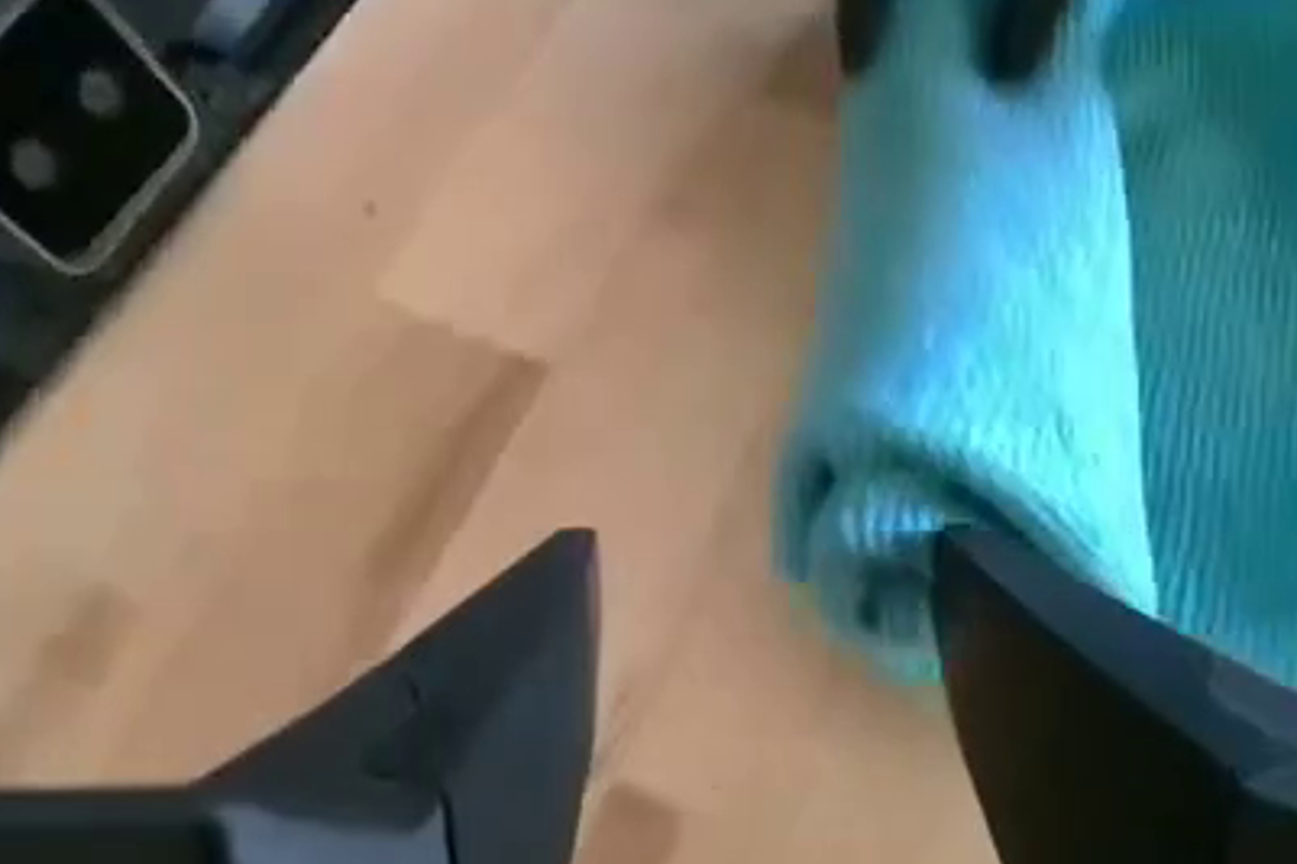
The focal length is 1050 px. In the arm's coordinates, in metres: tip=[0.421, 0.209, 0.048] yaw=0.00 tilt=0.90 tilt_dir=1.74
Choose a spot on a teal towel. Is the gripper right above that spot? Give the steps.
Teal towel: pixel (1107, 279)
Spot straight below the gripper: (811, 687)
Gap right in the image ≈ 0.047 m
Gap up in the image ≈ 0.049 m
Image right, in the arm's axes = (cos(yaw), sin(yaw)) = (cos(0.00), sin(0.00)) = (1.000, 0.000)
Image up, in the arm's axes = (-sin(yaw), cos(yaw)) = (0.000, 1.000)
Move = gap right · image right + gap up · image up = 0.047 · (1.000, 0.000) + 0.049 · (0.000, 1.000) = (0.047, 0.049) m
Target = tip + move = (0.421, 0.209) + (0.047, 0.049) = (0.468, 0.258) m
Length of the move = √(0.047² + 0.049²) = 0.068 m
Lined up (within 0.02 m)? 0.068 ≥ 0.02, so no
